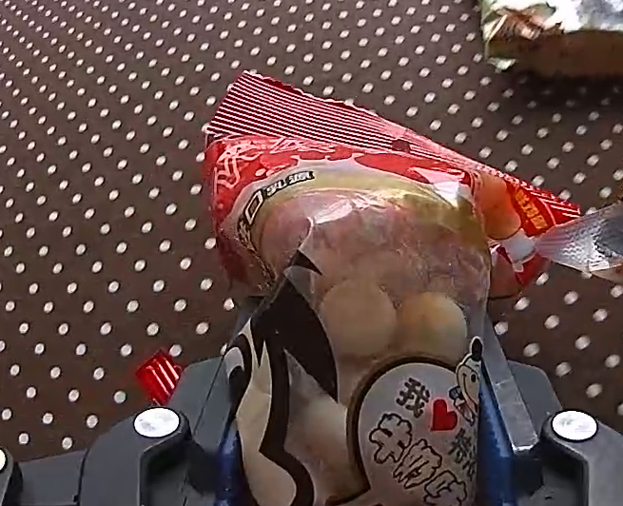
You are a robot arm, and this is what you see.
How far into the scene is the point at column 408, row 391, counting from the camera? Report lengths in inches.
3.6 in
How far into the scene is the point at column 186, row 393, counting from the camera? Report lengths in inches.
3.9 in
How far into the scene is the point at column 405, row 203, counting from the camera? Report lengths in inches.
3.9 in
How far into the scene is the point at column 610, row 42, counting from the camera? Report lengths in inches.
7.9 in
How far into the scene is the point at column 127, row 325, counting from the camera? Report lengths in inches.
6.8 in
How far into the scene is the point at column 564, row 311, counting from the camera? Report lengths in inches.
6.3 in
